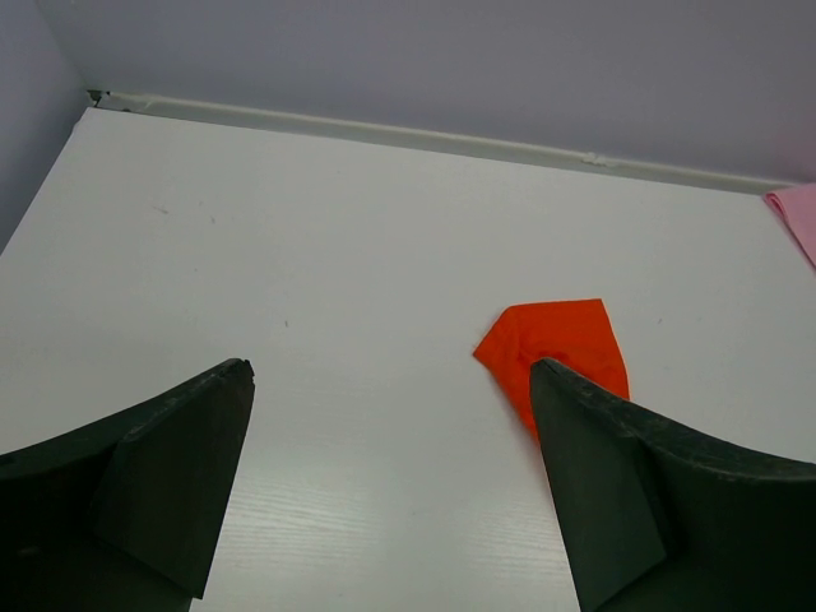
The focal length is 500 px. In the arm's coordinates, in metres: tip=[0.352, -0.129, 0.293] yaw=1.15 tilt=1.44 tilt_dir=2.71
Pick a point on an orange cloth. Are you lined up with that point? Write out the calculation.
Orange cloth: at (570, 332)
Where the gripper would land if lowered straight down: (368, 521)
Gap right in the picture ≈ 0.184 m
Gap up in the picture ≈ 0.169 m
Picture right, in the arm's axes = (cos(yaw), sin(yaw)) = (cos(1.15), sin(1.15)) = (0.408, 0.913)
Picture up, in the arm's axes = (-sin(yaw), cos(yaw)) = (-0.913, 0.408)
Move = gap right × picture right + gap up × picture up = 0.184 × (0.408, 0.913) + 0.169 × (-0.913, 0.408) = (-0.079, 0.237) m
Target = tip + move = (0.352, -0.129) + (-0.079, 0.237) = (0.273, 0.108) m
Distance to move = √((-0.079)² + 0.237²) = 0.250 m
Lined up (within 0.02 m)? 0.250 ≥ 0.02, so no
